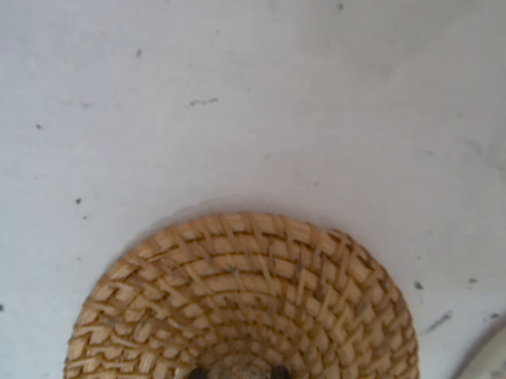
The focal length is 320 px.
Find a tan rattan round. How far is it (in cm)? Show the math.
Pixel: (236, 295)
Edge pixels: (69, 343), (416, 343)
Size in pixels = 416 − 69 = 347 px
True size ≈ 10.2 cm
Distance from the camera = focal length × true size / size in pixels = 320 × 10.2 / 347 = 9.4 cm
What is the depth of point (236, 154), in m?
0.087
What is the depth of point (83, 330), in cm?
9.3
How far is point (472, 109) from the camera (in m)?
0.087
